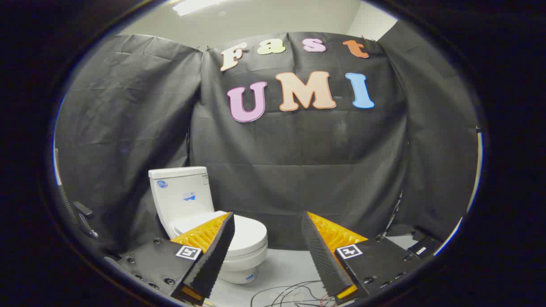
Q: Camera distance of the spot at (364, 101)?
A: 71.8 centimetres
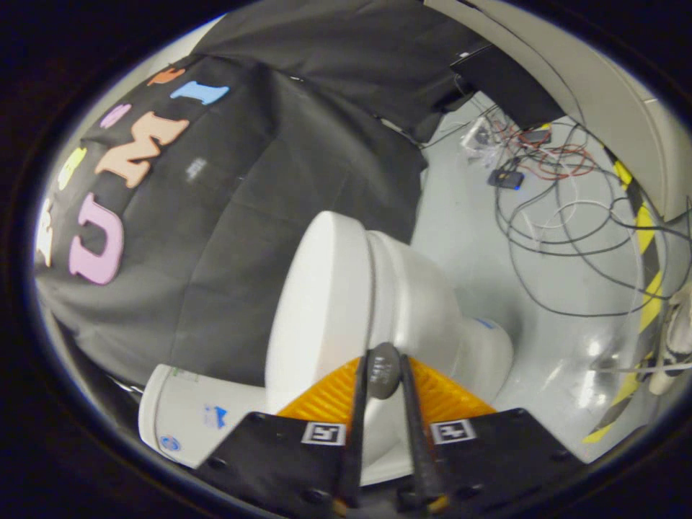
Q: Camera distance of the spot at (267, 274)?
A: 68.8 centimetres
